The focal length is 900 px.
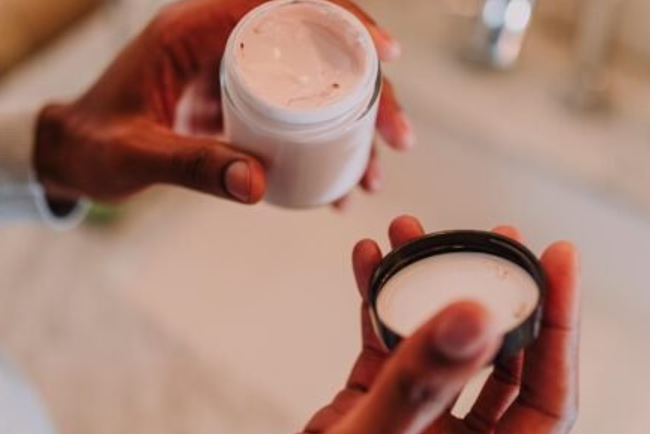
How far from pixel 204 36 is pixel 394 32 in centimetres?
38

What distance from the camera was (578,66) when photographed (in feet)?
2.82

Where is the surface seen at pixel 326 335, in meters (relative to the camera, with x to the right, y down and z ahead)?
(0.00, 0.09, 0.65)

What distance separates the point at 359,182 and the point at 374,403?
0.22 m

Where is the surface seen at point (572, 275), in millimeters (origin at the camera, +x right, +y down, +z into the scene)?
(113, 27, 414)

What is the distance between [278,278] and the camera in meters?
0.81

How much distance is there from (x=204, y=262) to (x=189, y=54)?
1.01ft

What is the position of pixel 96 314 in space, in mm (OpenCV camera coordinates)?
(-194, 83, 768)

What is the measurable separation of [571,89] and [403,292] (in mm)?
514

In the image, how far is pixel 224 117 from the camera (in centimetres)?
50

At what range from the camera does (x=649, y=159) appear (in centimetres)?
82

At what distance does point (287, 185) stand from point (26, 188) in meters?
0.25

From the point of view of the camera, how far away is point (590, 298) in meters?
0.78

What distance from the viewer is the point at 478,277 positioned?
1.37 feet

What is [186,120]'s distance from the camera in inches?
23.1

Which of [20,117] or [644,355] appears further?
[644,355]

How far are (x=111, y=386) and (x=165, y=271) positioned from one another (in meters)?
0.14

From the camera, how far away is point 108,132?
22.6 inches

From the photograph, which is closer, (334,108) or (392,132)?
(334,108)

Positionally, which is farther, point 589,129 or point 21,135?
point 589,129

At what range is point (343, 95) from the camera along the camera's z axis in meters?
0.43

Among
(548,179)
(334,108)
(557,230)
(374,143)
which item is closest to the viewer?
(334,108)

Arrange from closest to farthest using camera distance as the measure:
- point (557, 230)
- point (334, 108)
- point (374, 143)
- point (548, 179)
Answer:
1. point (334, 108)
2. point (374, 143)
3. point (557, 230)
4. point (548, 179)
